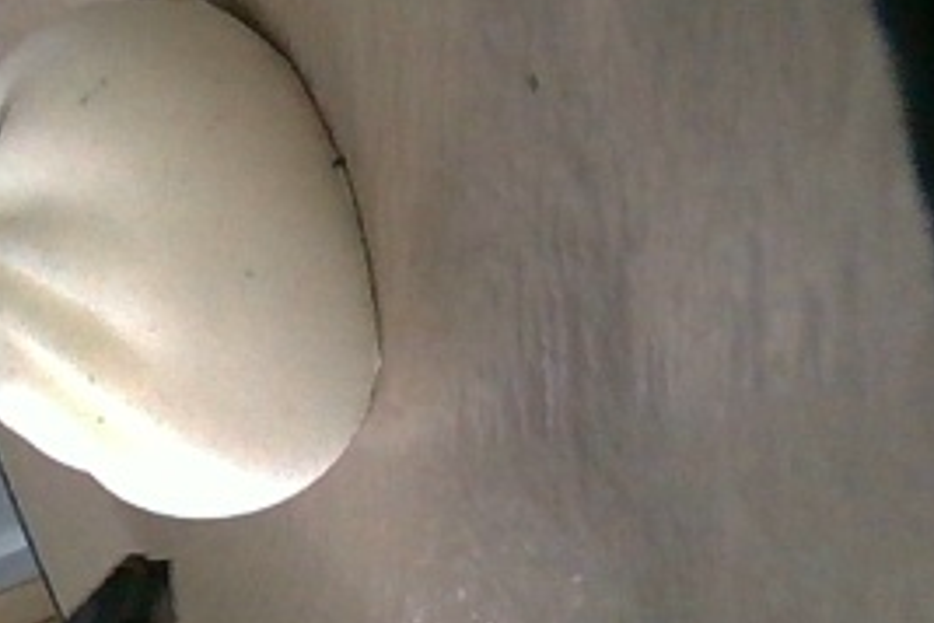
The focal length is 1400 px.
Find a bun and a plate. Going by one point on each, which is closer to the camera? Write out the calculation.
Bun: pixel (159, 253), depth ≈ 13.0 cm
Plate: pixel (610, 306), depth ≈ 10.3 cm
Compare the depths: 10.3 < 13.0
Closer to the camera: plate
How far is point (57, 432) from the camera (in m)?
0.141
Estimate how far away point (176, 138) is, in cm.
13.1
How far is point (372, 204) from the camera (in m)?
0.136
